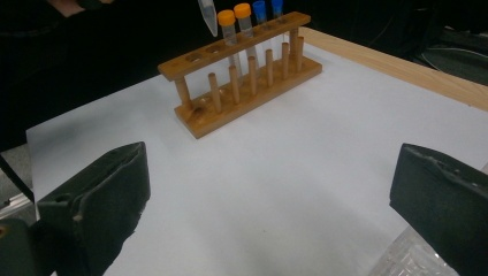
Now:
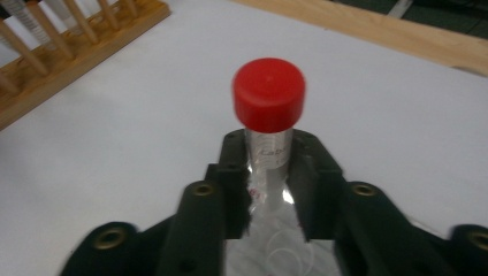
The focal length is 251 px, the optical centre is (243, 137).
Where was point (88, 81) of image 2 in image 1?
[260, 112]
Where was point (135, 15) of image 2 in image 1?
[298, 70]
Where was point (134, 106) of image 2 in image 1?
[299, 137]
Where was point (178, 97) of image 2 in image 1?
[335, 137]
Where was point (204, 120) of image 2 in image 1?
[358, 159]
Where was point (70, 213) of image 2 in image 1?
[259, 203]
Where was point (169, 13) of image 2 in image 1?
[320, 71]
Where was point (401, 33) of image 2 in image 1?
out of view
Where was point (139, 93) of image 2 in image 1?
[302, 129]
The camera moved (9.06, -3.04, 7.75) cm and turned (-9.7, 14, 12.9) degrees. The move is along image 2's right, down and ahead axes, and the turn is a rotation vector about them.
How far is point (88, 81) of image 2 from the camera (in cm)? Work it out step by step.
Same point in image 1: (260, 112)
Lens distortion: small
With the camera's turn undone = (260, 112) rotated by (9.7, -14, -12.9) degrees = (187, 71)
Disparity in x = 187 - 88 = 99 px
Pixels from centre = 187 - 243 = -56 px
Depth = (focal length * move right - pixels from centre * move ahead) / disparity = (251 * 9.06 - (-56) * 7.75) / 99 = (2274.06 - (-434)) / 99 = 2708.06 / 99 = 27.4 cm
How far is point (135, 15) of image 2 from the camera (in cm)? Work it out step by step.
Same point in image 1: (298, 70)
Lens distortion: small
With the camera's turn undone = (298, 70) rotated by (9.7, -14, -12.9) degrees = (216, 19)
Disparity in x = 216 - 135 = 81 px
Pixels from centre = 216 - 243 = -27 px
Depth = (focal length * move right - pixels from centre * move ahead) / disparity = (251 * 9.06 - (-27) * 7.75) / 81 = (2274.06 - (-209.25)) / 81 = 2483.31 / 81 = 30.7 cm
